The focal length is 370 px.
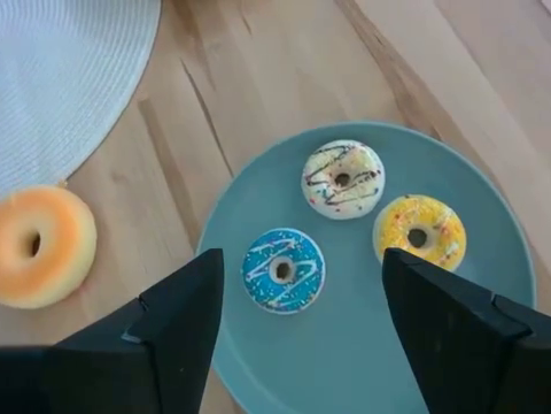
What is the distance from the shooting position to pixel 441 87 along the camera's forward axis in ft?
0.781

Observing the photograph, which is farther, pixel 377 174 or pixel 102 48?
pixel 102 48

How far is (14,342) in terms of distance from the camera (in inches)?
10.11

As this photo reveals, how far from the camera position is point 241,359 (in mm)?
223

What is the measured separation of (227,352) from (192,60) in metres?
0.205

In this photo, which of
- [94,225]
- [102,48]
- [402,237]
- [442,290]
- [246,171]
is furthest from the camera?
[102,48]

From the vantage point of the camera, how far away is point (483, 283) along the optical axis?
20.5 centimetres

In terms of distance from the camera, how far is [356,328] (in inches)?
8.50

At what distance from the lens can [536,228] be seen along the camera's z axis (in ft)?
0.697

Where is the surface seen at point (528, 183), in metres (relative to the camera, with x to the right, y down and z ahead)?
(0.149, -0.014, 0.218)

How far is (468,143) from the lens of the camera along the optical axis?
229 millimetres

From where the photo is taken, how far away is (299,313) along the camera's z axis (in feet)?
0.732

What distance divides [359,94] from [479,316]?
20.4 centimetres

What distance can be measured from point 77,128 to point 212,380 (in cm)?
20.6

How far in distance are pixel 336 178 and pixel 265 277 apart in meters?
0.072

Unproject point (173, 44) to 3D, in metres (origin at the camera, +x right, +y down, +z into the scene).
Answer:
(-0.077, -0.123, 0.281)

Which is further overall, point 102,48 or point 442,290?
point 102,48
